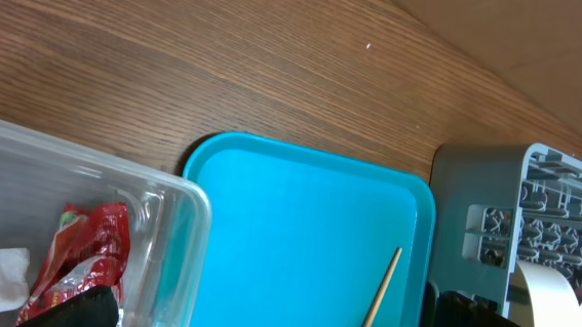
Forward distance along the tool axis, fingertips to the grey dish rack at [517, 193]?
8.8 inches
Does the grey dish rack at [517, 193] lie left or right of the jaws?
right
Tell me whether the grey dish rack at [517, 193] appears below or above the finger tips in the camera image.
above
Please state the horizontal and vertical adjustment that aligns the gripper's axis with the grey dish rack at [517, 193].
9.5 inches right / 3.2 inches down
